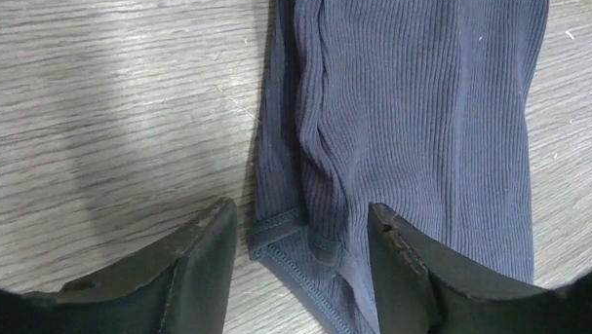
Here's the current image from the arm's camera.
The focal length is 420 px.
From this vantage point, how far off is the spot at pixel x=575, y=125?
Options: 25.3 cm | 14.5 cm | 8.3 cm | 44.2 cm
25.3 cm
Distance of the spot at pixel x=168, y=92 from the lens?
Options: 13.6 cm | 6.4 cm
13.6 cm
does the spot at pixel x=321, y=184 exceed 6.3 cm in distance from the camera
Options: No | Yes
Yes
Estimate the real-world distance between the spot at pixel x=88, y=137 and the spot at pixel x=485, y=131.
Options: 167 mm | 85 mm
167 mm
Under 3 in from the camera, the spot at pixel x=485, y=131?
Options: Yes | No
No
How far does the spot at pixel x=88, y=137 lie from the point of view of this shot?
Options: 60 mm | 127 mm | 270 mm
127 mm
